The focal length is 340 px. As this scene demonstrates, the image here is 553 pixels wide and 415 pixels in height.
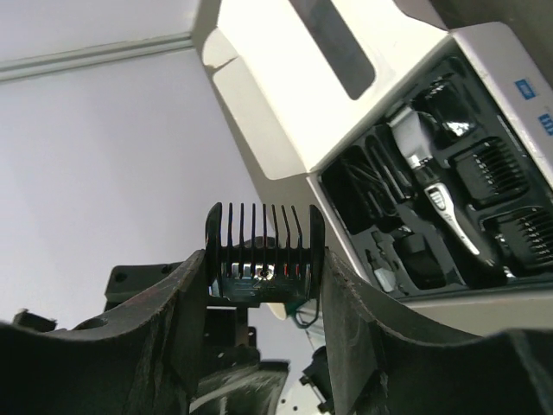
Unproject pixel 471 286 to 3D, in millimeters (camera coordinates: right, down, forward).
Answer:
(185, 72, 319)

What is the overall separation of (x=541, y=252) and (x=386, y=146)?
0.535 feet

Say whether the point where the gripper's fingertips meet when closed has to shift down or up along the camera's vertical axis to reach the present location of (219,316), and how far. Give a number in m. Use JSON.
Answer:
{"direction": "down", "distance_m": 0.055}

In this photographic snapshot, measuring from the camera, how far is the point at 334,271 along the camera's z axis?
0.376 ft

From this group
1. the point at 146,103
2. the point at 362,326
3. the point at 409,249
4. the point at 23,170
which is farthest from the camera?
the point at 146,103

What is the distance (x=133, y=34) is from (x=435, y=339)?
886 mm

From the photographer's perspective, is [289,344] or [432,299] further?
[289,344]

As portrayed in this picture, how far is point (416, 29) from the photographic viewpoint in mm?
262

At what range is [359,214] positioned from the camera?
0.436m

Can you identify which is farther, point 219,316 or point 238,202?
point 238,202

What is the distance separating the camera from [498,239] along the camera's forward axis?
28.5 cm

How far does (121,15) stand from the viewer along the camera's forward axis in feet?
2.249

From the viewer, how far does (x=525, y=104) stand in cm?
23.4

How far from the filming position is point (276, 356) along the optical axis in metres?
0.838

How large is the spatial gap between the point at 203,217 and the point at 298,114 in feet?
1.467

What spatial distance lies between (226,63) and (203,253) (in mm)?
435

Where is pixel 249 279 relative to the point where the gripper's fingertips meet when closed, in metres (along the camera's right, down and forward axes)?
(-0.008, 0.009, -0.009)

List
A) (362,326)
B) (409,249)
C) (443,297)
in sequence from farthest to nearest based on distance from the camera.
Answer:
(409,249), (443,297), (362,326)

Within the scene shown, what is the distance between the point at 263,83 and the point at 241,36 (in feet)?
0.236

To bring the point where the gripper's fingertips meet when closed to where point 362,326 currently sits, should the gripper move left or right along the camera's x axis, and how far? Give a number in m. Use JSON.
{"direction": "right", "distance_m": 0.023}

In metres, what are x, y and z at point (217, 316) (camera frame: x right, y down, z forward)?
(-0.042, 0.076, 0.240)

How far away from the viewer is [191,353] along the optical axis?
0.322 ft

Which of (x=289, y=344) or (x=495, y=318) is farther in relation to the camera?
(x=289, y=344)

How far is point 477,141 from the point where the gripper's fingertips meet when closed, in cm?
21.4

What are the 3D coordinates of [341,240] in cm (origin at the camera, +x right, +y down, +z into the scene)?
(8.9, 4.2, 46.4)

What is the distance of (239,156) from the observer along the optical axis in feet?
2.827

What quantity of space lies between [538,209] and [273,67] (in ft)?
1.093
